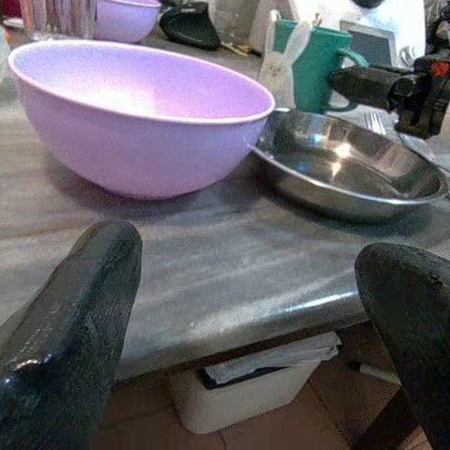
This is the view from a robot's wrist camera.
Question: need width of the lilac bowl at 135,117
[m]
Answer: 0.117 metres

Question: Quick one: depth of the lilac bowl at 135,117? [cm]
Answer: 16.1 centimetres

